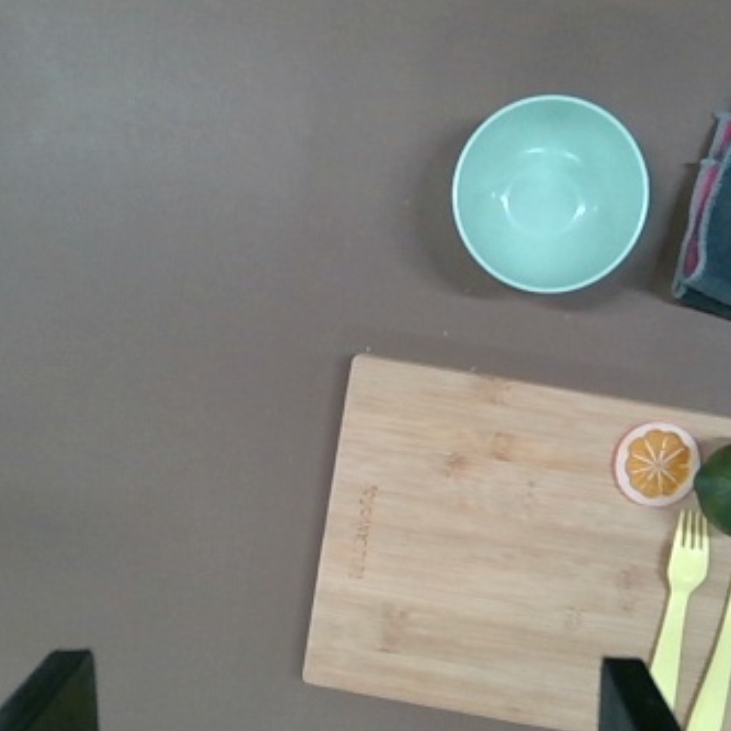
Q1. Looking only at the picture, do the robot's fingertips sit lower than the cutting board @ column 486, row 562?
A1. Yes.

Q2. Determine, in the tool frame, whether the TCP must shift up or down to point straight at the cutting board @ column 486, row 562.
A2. To aim directly at the cutting board @ column 486, row 562, the end effector must shift, in its own frame, down.

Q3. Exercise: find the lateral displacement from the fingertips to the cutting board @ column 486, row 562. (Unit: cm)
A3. 6.6 centimeters to the right to line up with the cutting board @ column 486, row 562.

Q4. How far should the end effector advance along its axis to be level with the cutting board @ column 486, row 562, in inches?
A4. About 16.2 inches along the axis.

